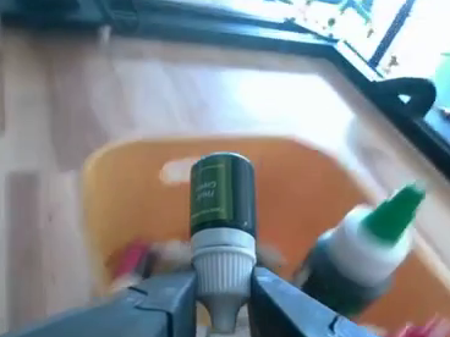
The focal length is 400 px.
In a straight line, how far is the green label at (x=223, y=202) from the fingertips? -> 22 millimeters.
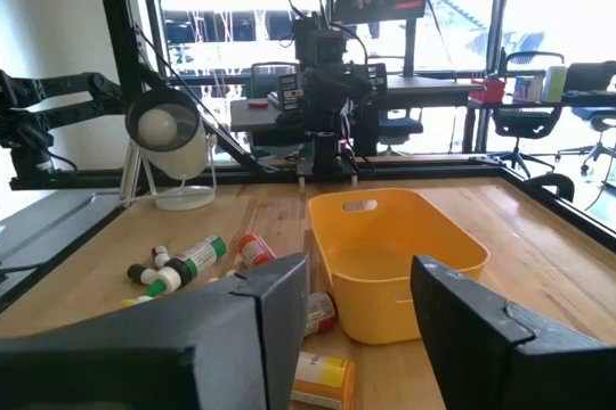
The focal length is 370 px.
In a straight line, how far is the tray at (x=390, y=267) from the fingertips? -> 356 millimeters.
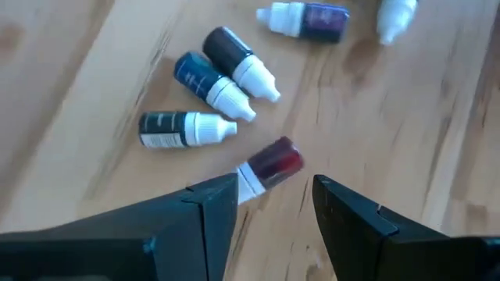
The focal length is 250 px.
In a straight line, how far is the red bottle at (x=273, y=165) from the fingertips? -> 17 millimeters.
